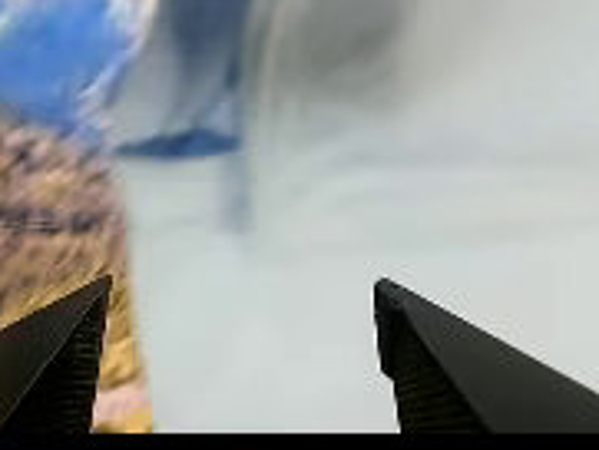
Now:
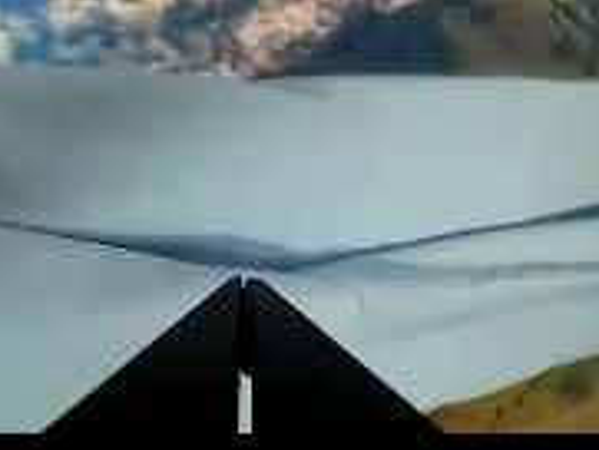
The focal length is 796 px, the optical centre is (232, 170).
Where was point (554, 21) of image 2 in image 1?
out of view
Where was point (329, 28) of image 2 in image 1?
out of view
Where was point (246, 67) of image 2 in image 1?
out of view
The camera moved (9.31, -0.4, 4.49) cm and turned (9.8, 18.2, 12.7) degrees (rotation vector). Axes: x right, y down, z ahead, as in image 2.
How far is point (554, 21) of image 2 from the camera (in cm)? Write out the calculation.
Same point in image 1: out of view, so can't triangulate
Depth by eye ≈ 43.6 cm
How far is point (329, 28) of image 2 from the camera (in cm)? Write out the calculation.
Same point in image 1: out of view, so can't triangulate
Depth by eye ≈ 34.5 cm
